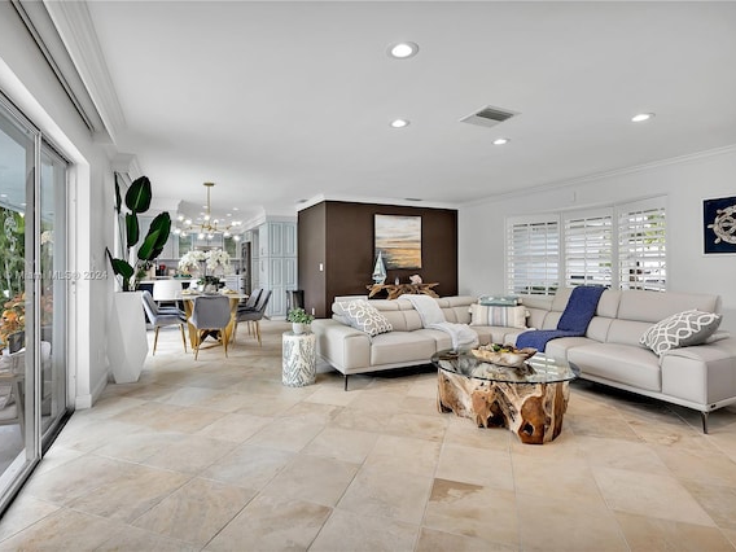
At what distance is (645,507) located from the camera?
2.05m

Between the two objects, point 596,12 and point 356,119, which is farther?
point 356,119

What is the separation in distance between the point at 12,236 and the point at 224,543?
1.95 m

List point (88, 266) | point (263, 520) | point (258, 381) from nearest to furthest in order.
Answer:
point (263, 520) < point (88, 266) < point (258, 381)

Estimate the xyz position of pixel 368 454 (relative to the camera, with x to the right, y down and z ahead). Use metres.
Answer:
(0.00, 1.14, 2.57)

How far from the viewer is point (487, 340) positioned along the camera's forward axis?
490cm

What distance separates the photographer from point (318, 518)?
1901 millimetres

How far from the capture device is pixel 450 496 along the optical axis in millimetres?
2106

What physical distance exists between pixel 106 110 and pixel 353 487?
319 centimetres

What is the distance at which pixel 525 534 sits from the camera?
183cm

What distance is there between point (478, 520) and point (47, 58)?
3353 millimetres

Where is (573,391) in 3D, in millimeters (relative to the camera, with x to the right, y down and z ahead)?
(1969, 1114, 3921)

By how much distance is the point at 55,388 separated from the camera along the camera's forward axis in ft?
9.72

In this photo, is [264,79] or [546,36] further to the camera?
[264,79]

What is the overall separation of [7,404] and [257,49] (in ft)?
8.07

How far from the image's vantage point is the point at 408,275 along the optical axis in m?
7.55

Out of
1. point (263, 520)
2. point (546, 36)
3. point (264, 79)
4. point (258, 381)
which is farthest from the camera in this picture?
point (258, 381)

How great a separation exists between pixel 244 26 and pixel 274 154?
2422 mm

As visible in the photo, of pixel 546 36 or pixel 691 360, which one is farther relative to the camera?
pixel 691 360

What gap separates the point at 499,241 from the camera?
717 centimetres

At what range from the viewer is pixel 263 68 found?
2.58 meters

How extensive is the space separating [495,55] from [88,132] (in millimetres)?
3247

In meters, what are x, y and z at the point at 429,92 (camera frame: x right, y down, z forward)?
(0.45, -1.36, 2.99)
